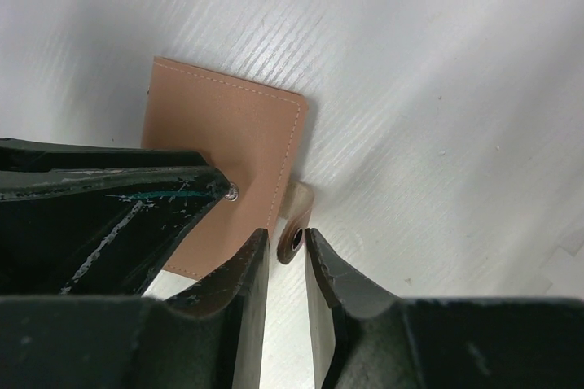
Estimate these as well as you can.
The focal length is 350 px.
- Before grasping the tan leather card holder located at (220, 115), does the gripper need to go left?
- Yes.
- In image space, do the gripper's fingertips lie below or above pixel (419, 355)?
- Above.
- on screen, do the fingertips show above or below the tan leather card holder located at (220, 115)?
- Below.
